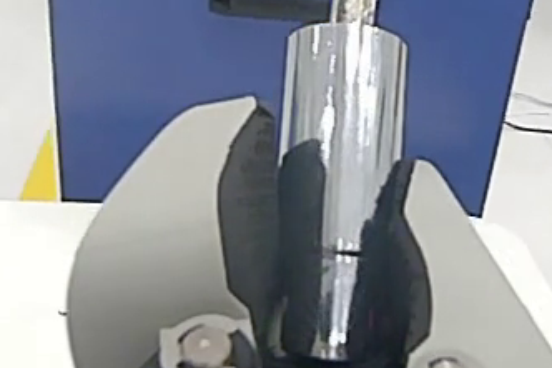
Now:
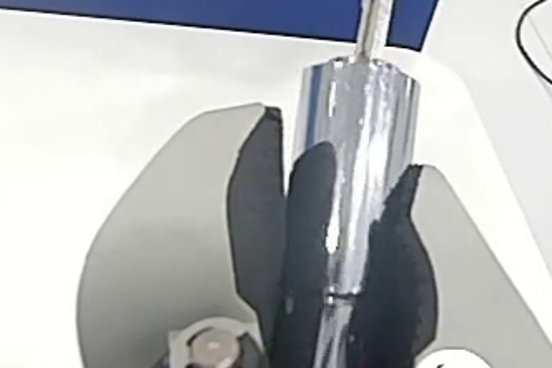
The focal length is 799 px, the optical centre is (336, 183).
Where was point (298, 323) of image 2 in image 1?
moved
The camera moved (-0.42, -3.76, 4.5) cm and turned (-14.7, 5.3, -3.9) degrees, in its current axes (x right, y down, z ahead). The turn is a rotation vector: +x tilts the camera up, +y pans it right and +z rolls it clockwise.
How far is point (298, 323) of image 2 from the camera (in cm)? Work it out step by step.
Same point in image 1: it moved, so can't triangulate
Depth by eye ≈ 11.1 cm
